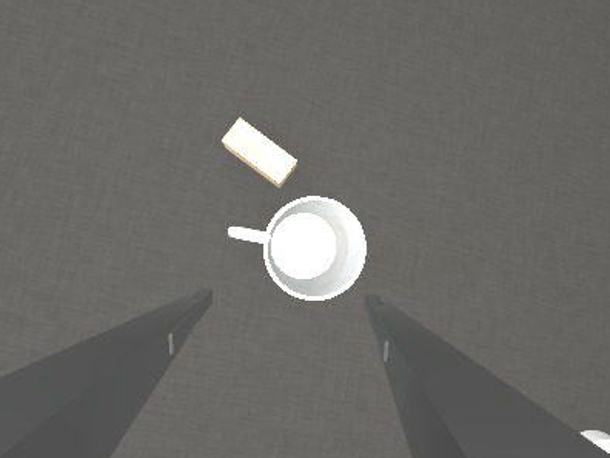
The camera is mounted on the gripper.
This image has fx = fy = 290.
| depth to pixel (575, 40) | 38.6 centimeters. |
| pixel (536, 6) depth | 38.3 centimeters. |
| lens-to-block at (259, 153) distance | 31.3 centimeters. |
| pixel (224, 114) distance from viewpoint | 33.8 centimeters. |
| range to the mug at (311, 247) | 33.7 centimeters. |
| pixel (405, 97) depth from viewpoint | 36.0 centimeters. |
